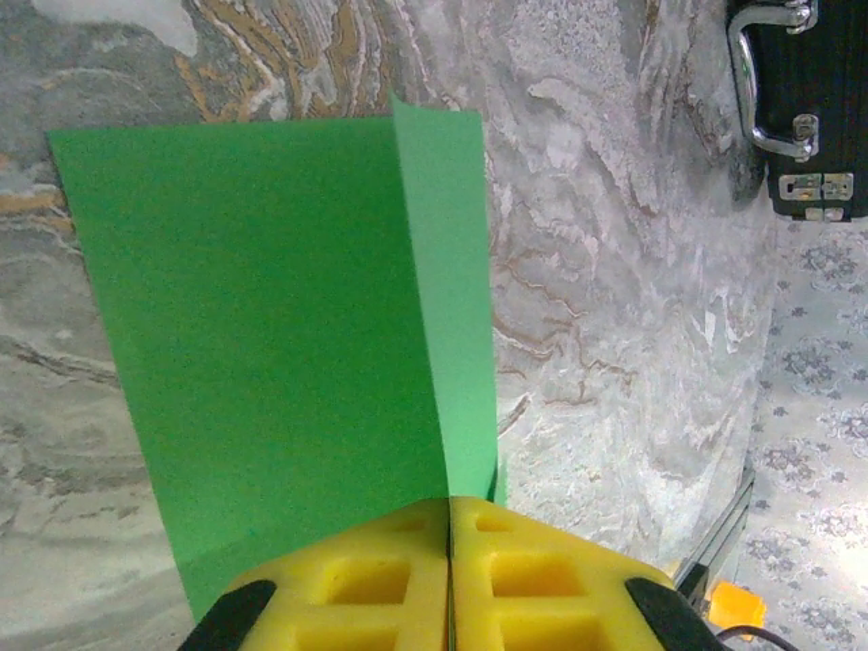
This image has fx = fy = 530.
how much to move the arm left or right and up or down so it lines up with the black case at (800, 50)
Answer in cm. 18.6 cm to the right; 8.3 cm up
From the wrist camera's point of view, how high or low is the green sheet at (288, 271) relative to the gripper's aim in cm? 4.4 cm up
gripper to the green sheet at (288, 271): go left or go right? left
find the forward offset of the green sheet at (288, 271) from the fingertips along the gripper's axis
Answer in cm. 0.7 cm
What depth would a depth sensor at the camera report for the black case at (800, 50) in cm? 27.8 cm
